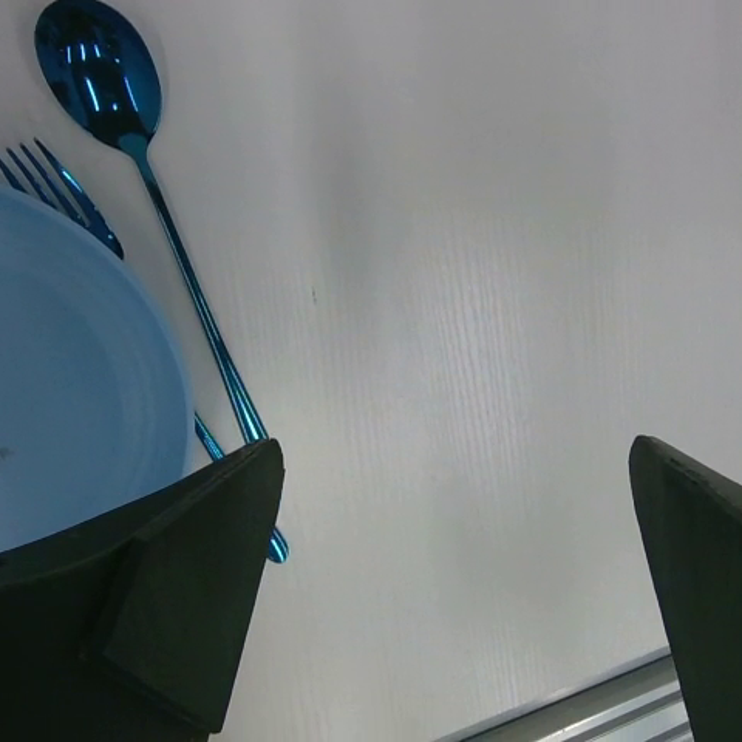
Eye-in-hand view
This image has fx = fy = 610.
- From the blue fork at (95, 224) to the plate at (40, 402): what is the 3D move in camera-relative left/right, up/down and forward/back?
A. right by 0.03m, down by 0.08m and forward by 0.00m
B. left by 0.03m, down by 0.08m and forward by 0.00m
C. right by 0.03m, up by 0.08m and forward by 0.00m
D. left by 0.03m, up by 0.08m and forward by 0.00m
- B. left by 0.03m, down by 0.08m and forward by 0.00m
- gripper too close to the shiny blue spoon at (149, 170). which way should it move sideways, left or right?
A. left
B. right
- B. right
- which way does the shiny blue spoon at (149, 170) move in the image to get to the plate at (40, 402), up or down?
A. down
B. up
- A. down
